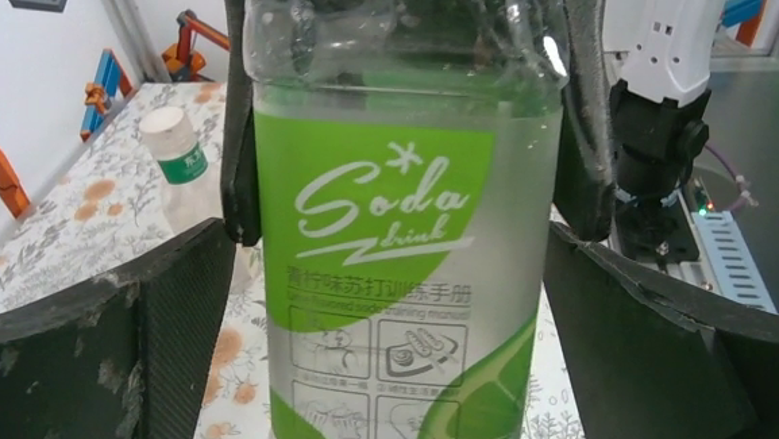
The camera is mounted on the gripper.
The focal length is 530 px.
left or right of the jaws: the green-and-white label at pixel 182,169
For the green-and-white label at pixel 182,169, it's left.

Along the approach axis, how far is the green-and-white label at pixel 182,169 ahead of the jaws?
The green-and-white label at pixel 182,169: 20.3 centimeters.

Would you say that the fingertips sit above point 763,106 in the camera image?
No.

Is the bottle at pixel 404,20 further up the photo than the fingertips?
Yes.

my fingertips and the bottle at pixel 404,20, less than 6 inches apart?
yes

